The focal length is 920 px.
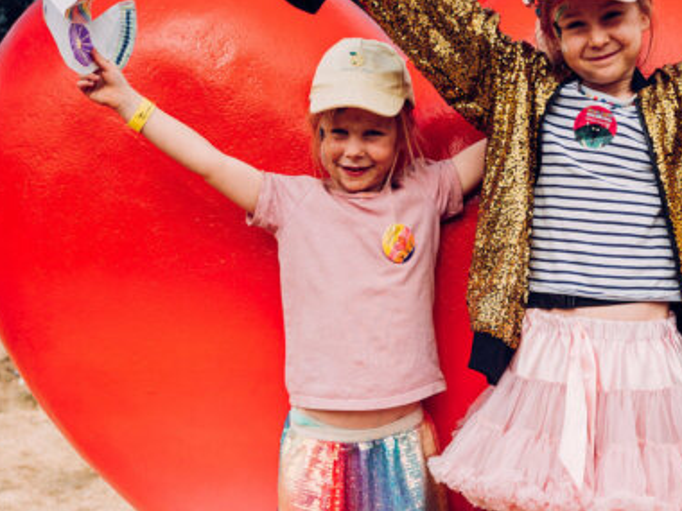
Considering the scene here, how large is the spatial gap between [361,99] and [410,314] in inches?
20.9

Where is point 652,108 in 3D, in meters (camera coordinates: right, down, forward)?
(0.74, -0.35, 2.14)

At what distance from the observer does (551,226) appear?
218cm

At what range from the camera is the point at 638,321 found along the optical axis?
2.10m

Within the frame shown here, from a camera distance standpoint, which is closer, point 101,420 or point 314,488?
point 314,488

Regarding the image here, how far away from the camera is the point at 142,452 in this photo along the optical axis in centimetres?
271

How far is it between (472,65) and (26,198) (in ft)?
4.10

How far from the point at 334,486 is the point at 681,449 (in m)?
0.85

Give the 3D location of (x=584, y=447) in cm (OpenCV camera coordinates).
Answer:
(55, 43, 199)

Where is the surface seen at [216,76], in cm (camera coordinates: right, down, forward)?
(-32, -47, 258)

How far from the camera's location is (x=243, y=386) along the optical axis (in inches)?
104

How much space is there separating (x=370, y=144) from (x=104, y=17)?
67 cm

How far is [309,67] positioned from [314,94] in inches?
10.7

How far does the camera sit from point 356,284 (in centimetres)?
225

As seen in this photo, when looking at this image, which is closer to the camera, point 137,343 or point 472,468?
point 472,468

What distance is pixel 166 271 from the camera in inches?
103

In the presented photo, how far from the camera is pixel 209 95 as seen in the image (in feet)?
8.48

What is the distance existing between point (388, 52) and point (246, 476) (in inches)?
48.7

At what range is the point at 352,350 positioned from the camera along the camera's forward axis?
2242mm

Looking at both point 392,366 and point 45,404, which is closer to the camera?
point 392,366

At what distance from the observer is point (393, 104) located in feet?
7.54
